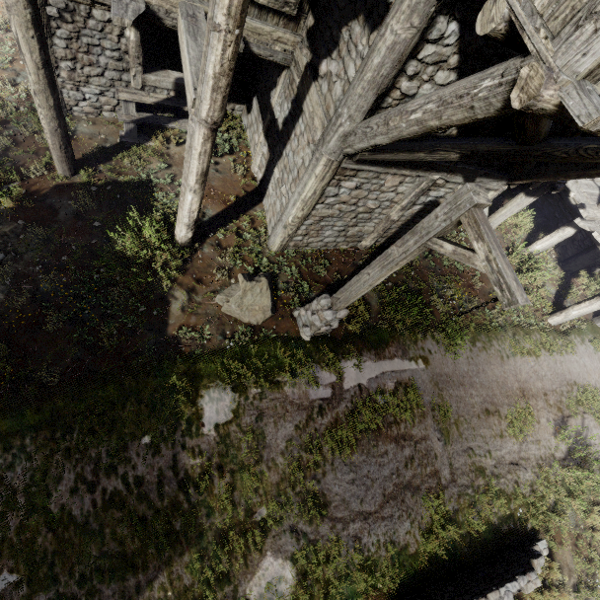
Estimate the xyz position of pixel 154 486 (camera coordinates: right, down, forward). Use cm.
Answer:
(-259, 330, 554)

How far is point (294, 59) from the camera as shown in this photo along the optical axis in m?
6.38

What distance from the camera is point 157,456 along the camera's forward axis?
571cm

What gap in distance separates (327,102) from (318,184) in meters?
1.37

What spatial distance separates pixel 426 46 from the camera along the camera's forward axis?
4.41m

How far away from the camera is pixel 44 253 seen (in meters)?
7.00

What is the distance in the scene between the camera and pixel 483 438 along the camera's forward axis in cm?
778

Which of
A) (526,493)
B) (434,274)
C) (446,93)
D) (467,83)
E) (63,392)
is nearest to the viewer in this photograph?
(467,83)

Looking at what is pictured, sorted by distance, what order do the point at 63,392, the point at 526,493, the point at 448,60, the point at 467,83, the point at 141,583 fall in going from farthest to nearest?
the point at 526,493 > the point at 63,392 > the point at 141,583 > the point at 448,60 > the point at 467,83

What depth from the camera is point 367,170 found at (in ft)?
20.4

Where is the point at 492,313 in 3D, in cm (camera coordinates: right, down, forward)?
(593, 41, 975)

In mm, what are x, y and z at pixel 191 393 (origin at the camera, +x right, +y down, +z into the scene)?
(-2170, 1871, 6293)

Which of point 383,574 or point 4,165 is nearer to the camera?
point 383,574

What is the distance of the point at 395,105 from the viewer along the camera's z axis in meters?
5.13

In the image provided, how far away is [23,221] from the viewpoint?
7183 millimetres

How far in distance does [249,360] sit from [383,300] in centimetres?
407

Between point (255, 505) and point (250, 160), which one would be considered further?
point (250, 160)

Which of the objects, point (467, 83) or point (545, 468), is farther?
point (545, 468)

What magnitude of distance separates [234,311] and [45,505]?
458 centimetres

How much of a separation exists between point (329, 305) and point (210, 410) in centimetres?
321

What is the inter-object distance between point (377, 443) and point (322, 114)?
22.0ft

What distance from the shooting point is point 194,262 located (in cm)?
762

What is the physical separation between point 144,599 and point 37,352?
4802 mm
